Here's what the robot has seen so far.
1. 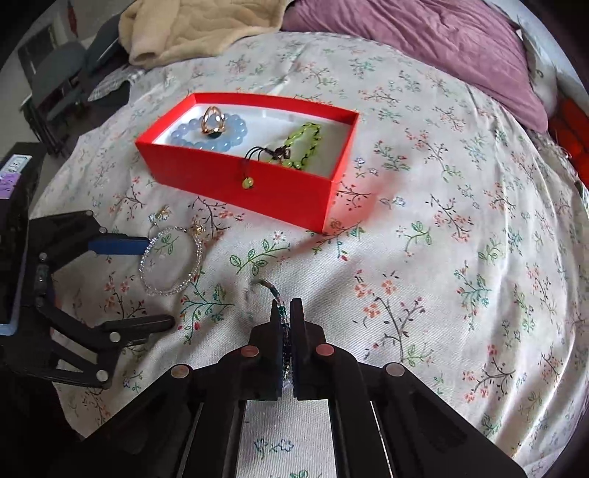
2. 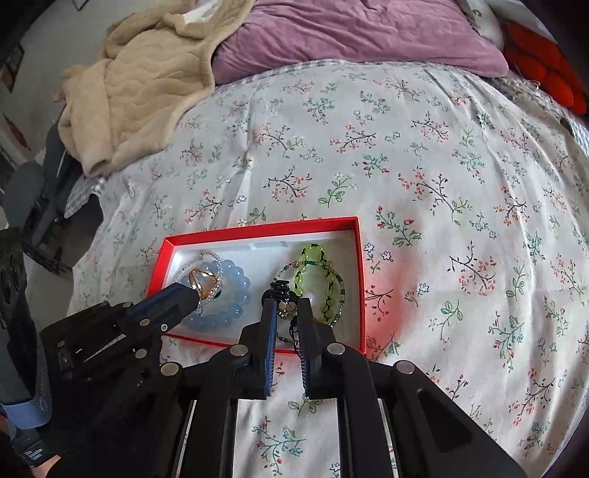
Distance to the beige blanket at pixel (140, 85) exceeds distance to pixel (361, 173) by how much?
20.1 cm
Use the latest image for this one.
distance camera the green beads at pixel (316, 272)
16.3 cm
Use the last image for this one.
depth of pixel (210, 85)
47.3 cm
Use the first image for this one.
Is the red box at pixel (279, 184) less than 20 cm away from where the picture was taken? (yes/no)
yes
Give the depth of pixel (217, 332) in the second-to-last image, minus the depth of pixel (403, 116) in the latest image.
-10.6 cm
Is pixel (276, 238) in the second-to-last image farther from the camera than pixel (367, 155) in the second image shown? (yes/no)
no
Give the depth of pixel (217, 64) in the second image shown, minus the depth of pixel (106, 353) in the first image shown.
34.5 cm
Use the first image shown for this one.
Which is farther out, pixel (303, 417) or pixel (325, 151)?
pixel (325, 151)
